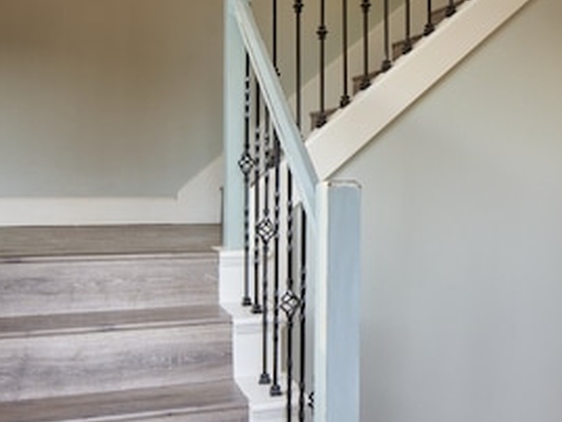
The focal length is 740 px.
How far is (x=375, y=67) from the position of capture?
13.5 ft

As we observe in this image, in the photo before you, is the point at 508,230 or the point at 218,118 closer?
the point at 508,230

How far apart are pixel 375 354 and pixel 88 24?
88.5 inches

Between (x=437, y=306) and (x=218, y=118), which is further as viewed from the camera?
(x=218, y=118)

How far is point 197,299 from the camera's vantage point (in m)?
2.94

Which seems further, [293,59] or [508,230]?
[293,59]

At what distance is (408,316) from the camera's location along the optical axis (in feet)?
10.0

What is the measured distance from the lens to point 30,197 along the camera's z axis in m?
3.95

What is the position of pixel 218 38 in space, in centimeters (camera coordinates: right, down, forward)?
(-34, -96, 411)

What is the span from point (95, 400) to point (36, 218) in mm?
1623

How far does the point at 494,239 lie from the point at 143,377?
58.4 inches

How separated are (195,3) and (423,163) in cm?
178

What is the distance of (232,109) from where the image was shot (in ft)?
9.64

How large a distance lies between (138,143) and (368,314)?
1708mm

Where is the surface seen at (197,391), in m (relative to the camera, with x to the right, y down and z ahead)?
(-0.26, 0.58, 2.60)

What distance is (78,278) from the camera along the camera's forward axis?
2.85m

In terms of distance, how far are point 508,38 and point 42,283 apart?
204 cm

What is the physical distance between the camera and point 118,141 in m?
4.04

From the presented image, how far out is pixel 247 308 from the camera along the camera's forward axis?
9.22 feet

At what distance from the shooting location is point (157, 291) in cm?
292

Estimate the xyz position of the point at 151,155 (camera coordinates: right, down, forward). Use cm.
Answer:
(-67, -31, 409)
